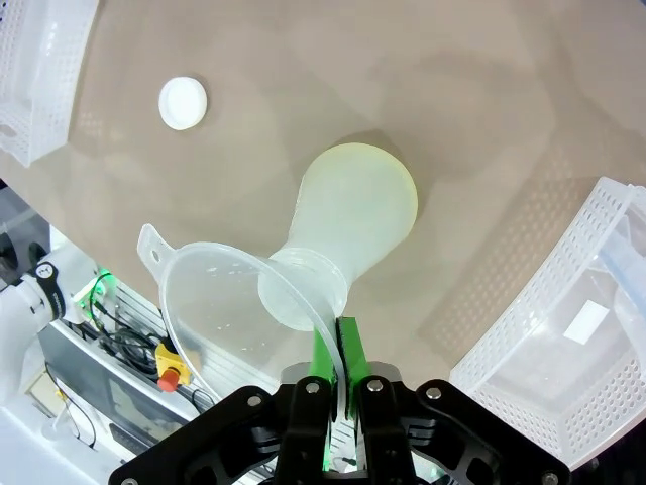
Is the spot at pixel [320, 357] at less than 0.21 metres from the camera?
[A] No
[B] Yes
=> [B]
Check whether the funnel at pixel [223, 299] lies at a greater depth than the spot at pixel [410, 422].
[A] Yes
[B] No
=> [A]
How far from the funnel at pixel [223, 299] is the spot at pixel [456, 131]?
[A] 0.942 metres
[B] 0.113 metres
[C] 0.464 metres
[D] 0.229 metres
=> [D]
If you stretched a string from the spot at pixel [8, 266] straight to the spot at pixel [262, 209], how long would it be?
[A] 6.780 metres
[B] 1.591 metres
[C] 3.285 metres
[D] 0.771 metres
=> [C]
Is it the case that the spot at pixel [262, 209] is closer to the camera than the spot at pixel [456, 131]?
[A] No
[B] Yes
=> [A]
